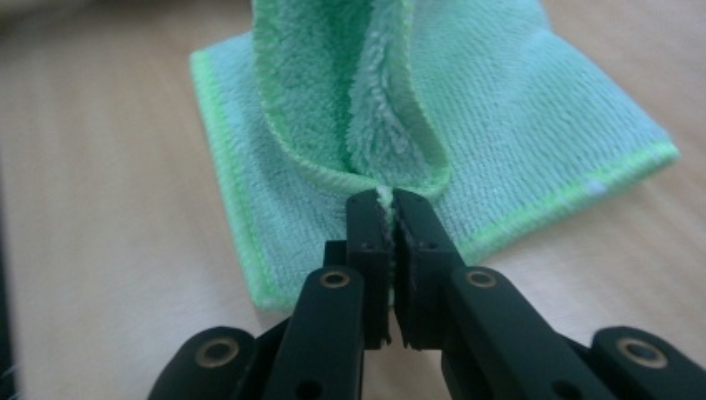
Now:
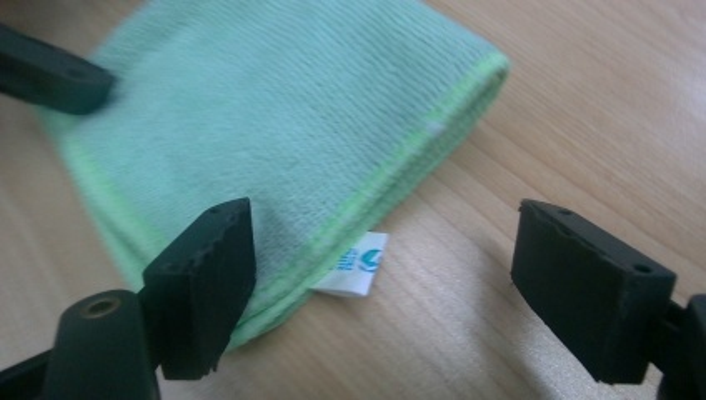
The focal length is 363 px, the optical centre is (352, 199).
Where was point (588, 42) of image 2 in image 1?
out of view
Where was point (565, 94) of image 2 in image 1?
out of view
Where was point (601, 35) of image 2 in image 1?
out of view
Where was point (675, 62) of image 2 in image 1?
out of view
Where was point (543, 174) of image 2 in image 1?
out of view
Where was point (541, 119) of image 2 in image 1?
out of view
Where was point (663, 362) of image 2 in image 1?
on the gripper
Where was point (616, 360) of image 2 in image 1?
on the gripper
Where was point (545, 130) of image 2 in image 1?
out of view
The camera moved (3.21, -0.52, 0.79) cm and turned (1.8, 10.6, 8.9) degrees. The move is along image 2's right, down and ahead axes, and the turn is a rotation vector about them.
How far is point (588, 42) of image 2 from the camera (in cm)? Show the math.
Match in image 1: out of view, so can't triangulate
Depth by eye ~ 14.8 cm
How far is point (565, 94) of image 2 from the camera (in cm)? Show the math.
Match in image 1: out of view, so can't triangulate
Depth by eye ~ 13.7 cm
